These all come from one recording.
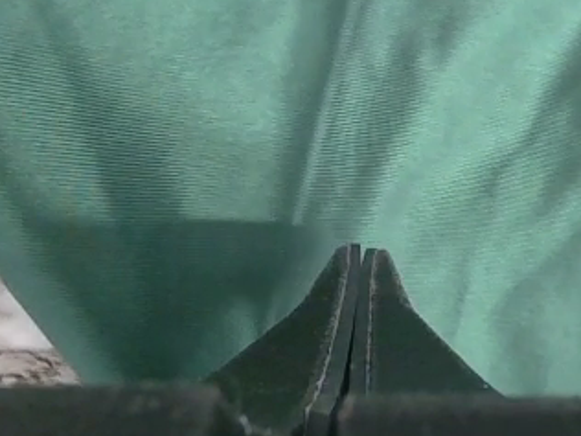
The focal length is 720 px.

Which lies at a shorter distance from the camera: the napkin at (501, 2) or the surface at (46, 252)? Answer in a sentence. Checking the napkin at (501, 2) against the surface at (46, 252), the one with less depth is the surface at (46, 252).
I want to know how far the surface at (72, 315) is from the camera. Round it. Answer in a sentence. The camera sees the surface at (72, 315) at a depth of 14 centimeters.
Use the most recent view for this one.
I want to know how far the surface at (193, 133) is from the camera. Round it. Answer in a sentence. In camera coordinates, the surface at (193, 133) has a depth of 14 centimeters.
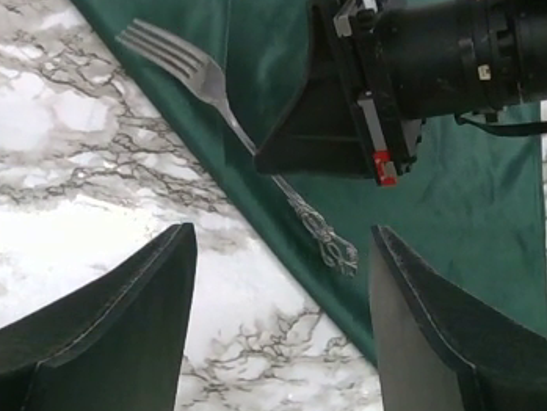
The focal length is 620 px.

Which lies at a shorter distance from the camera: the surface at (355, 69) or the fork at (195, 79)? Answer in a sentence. Between the surface at (355, 69) and the fork at (195, 79), the one that comes first in depth is the surface at (355, 69).
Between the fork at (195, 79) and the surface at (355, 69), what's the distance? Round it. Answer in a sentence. Between the fork at (195, 79) and the surface at (355, 69), the distance is 13 centimeters.
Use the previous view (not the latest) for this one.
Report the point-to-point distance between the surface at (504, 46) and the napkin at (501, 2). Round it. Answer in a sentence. The actual distance between the surface at (504, 46) and the napkin at (501, 2) is close to 1 centimeter.
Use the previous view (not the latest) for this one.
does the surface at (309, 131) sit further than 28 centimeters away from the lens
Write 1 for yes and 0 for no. 0
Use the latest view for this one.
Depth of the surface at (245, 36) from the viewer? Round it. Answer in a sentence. Relative to the camera, the surface at (245, 36) sits at a depth of 40 centimeters.
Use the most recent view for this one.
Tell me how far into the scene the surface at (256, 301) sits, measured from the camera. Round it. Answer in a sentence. In camera coordinates, the surface at (256, 301) has a depth of 39 centimeters.
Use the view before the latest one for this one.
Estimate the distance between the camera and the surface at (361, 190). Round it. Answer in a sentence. Looking through the camera, the surface at (361, 190) is about 16 centimeters away.
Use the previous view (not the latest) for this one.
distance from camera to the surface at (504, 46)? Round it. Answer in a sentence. The camera is separated from the surface at (504, 46) by 16 centimeters.
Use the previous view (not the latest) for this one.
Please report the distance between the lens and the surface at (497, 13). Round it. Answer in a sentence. Along the camera's viewing axis, the surface at (497, 13) is 16 centimeters out.
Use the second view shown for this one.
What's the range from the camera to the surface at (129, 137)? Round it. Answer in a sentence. Looking through the camera, the surface at (129, 137) is about 38 centimeters away.
